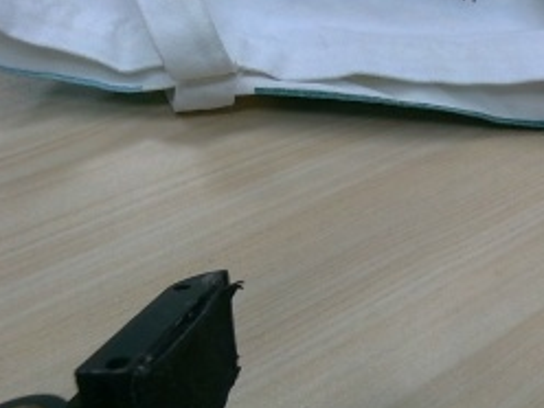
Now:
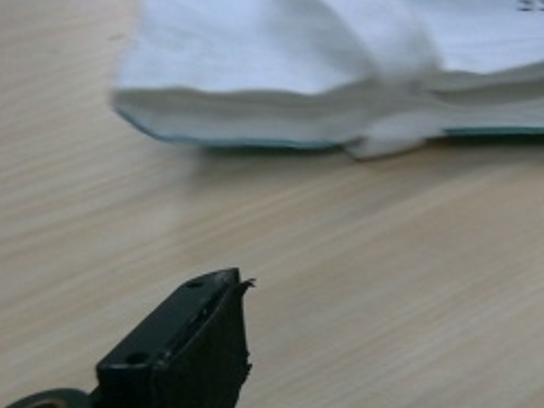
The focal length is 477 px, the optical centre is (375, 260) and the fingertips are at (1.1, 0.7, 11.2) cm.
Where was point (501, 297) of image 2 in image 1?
[411, 278]
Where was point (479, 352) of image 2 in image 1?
[387, 335]
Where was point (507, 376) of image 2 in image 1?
[415, 359]
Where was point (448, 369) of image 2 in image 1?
[354, 353]
